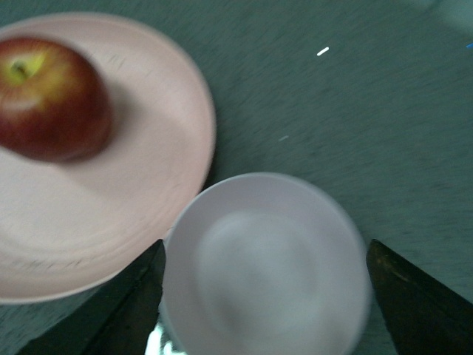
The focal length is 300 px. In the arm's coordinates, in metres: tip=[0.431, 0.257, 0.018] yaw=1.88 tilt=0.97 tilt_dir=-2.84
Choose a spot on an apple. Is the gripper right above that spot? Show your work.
Apple: pixel (56, 110)
Where the gripper would land: (243, 284)
Gap right in the image: about -0.117 m
Gap up in the image: about 0.090 m
Image right, in the arm's axes = (cos(yaw), sin(yaw)) = (cos(1.88), sin(1.88)) = (-0.304, 0.953)
Image up, in the arm's axes = (-sin(yaw), cos(yaw)) = (-0.953, -0.304)
Move = gap right * image right + gap up * image up = -0.117 * (-0.304, 0.953) + 0.090 * (-0.953, -0.304) = (-0.050, -0.139) m
Target = tip + move = (0.431, 0.257) + (-0.050, -0.139) = (0.381, 0.118) m
Distance to move = sqrt((-0.050)^2 + (-0.139)^2) = 0.148 m
Lined up (within 0.02 m)? 0.148 >= 0.02, so no
